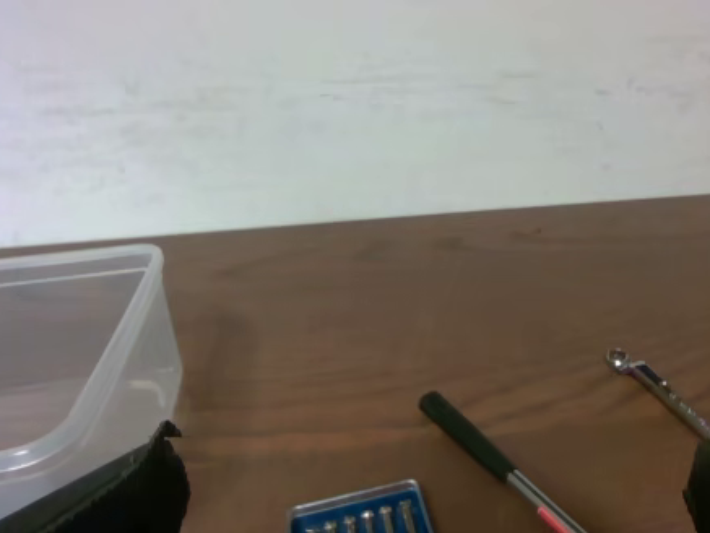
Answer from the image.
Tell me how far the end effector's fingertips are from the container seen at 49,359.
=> approx. 37.1 cm
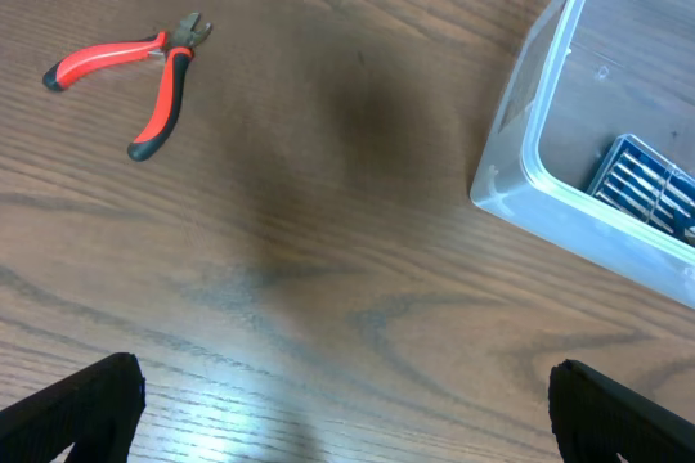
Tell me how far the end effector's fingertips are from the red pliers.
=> approx. 28.0 cm
